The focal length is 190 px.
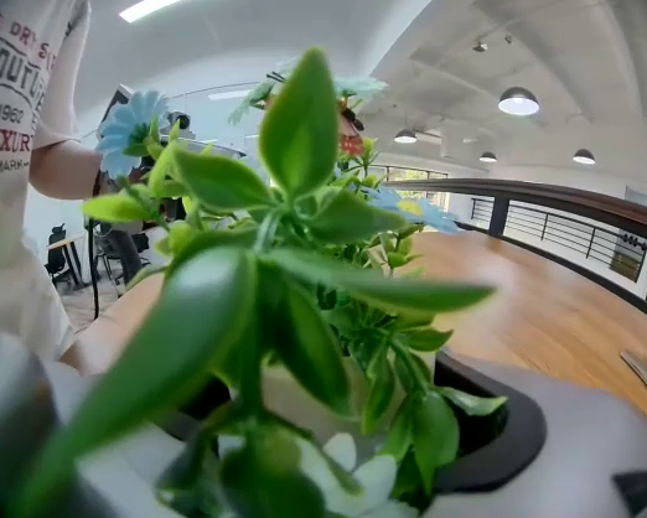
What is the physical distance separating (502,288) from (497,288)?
0.012 metres

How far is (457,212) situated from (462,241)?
6868mm

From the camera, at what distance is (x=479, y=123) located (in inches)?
132.35

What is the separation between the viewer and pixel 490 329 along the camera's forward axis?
15.9cm

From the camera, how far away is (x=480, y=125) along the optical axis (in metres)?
3.409

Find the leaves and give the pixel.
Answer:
(293, 260)

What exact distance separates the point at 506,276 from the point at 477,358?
10.02 inches

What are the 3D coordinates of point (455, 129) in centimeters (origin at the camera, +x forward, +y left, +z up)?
(377.2, -344.6, 349.7)

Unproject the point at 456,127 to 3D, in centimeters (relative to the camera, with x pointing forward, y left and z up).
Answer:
(371.3, -345.6, 354.3)

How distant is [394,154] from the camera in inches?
191.66

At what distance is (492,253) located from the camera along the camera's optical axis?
1.250 ft

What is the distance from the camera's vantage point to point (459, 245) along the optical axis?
0.444 m

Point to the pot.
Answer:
(306, 404)

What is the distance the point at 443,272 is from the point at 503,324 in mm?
149

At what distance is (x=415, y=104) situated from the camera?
3573 millimetres

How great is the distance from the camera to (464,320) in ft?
0.591
